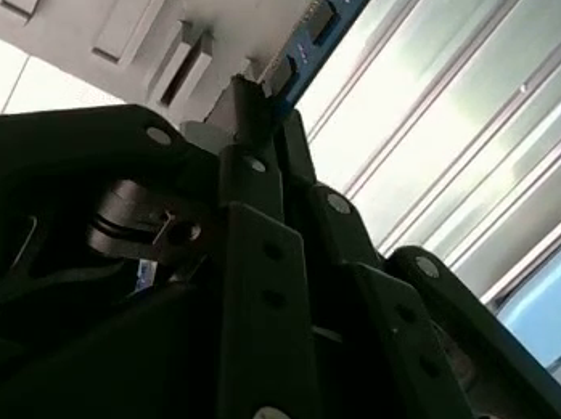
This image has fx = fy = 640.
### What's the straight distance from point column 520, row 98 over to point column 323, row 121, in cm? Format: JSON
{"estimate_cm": 9.7}

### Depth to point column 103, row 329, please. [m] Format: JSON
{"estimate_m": 0.077}

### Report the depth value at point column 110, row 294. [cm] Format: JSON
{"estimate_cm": 10.6}

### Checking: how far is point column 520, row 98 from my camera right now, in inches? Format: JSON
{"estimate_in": 12.8}

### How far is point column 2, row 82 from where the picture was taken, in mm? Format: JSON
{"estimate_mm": 294}

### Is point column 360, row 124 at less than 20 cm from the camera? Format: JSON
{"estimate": false}

